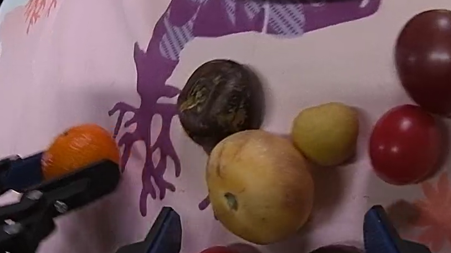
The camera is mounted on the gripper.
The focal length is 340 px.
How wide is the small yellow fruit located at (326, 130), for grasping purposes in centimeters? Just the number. 2.6
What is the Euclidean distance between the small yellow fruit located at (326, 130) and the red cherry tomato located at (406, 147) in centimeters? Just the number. 3.2
